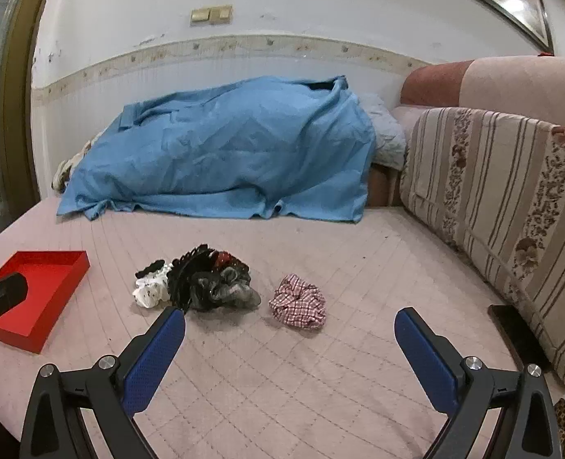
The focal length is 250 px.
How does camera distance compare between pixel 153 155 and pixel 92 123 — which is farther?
pixel 92 123

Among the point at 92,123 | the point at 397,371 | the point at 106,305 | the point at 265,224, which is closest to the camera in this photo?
the point at 397,371

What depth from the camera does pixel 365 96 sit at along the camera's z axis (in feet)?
2.568

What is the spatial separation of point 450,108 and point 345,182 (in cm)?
34.8

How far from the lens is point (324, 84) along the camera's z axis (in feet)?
2.598

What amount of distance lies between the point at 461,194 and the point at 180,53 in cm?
108.1

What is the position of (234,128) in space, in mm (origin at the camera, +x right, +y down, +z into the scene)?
(-127, -266, 620)

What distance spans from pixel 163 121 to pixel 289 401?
34.51 inches

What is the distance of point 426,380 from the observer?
0.069 m

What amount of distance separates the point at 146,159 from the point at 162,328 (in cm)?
68.9

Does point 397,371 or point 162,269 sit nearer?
point 397,371

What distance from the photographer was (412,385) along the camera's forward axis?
0.216 meters

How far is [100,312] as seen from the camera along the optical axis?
0.294 meters

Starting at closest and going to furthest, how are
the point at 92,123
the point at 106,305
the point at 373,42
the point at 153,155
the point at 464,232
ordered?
the point at 106,305
the point at 464,232
the point at 153,155
the point at 373,42
the point at 92,123

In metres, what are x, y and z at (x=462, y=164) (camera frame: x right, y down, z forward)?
(0.390, -0.144, 0.431)

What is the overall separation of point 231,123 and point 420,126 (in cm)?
52.4

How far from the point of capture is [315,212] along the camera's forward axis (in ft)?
2.130

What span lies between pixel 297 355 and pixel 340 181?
1.633 feet

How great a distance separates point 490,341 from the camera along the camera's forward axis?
0.247m

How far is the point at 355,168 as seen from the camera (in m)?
0.649

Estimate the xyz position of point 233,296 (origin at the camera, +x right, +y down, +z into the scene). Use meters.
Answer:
(-0.060, 0.082, 0.298)

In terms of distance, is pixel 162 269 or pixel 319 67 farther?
pixel 319 67

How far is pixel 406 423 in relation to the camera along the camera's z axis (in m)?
0.175
